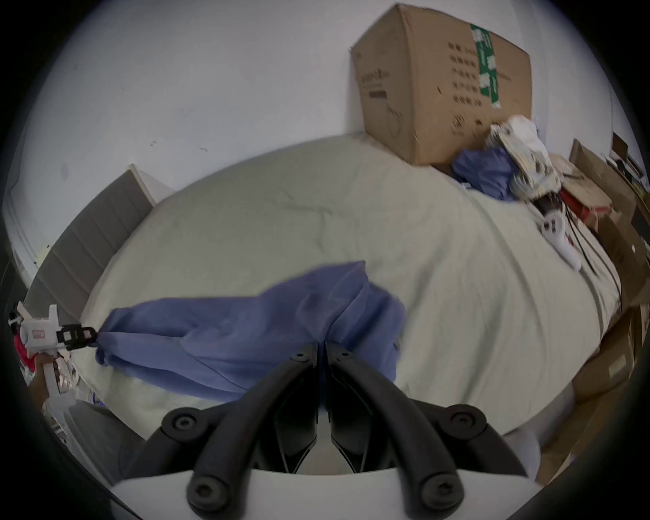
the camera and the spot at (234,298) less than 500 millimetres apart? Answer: Yes.
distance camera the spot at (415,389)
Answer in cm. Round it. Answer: 14 centimetres.
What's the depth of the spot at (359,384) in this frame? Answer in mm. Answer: 66 millimetres.
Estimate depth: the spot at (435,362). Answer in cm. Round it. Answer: 16 centimetres.
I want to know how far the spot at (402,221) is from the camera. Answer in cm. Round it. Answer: 30 centimetres.
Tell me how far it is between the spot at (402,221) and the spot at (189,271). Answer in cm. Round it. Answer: 41 centimetres.
